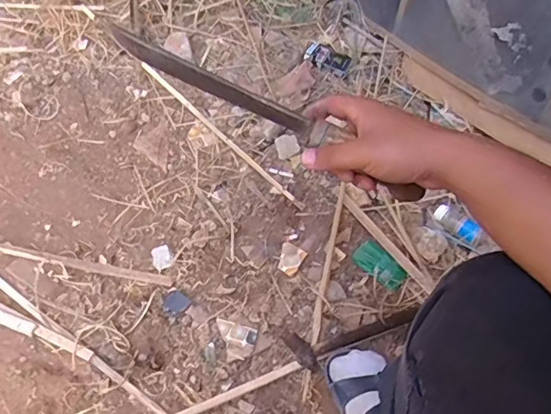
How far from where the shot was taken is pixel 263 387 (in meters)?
0.782

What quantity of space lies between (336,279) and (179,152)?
1.406 ft

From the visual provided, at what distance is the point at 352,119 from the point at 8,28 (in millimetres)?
1097

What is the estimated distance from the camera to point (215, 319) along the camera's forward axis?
831 mm

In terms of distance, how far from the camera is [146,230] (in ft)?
3.090

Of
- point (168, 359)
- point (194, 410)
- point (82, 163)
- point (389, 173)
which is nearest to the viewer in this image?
point (389, 173)

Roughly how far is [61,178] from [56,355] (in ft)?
1.253

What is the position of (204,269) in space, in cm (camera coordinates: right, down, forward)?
(-13.0, 11.4, 90.0)

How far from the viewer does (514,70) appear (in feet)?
3.137

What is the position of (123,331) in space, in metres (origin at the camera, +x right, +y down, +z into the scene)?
(-0.254, 0.207, 0.827)

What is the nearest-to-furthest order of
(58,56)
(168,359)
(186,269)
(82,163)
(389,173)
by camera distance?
1. (389,173)
2. (168,359)
3. (186,269)
4. (82,163)
5. (58,56)

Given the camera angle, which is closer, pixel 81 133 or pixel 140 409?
pixel 140 409

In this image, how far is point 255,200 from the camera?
0.989m

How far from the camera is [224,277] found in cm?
88.8

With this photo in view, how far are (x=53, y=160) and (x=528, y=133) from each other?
37.56 inches

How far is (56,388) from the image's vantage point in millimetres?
766

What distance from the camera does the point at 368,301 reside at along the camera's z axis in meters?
0.882

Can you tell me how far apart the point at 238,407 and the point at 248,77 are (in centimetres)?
72.9

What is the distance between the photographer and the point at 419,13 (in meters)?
1.105

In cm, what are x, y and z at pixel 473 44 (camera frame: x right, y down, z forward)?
(39.6, -32.4, 98.8)

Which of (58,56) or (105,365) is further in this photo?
(58,56)

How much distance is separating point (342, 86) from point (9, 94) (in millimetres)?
760

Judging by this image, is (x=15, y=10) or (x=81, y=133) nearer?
(x=81, y=133)
